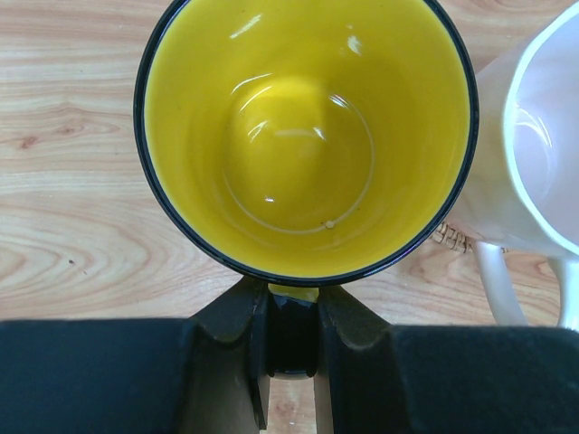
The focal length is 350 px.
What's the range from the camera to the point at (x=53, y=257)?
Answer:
roughly 193 millimetres
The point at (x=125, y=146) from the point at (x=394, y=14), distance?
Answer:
roughly 156 millimetres
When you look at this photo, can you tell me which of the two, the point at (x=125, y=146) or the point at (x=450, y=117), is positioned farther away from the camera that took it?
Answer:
the point at (x=125, y=146)
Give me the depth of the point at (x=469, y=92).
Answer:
roughly 91 millimetres
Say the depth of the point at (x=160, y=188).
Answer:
roughly 88 millimetres
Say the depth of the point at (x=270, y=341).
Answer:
roughly 99 millimetres
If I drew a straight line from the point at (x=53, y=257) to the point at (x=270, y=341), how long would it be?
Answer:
roughly 159 millimetres
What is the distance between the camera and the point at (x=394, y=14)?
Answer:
roughly 99 millimetres
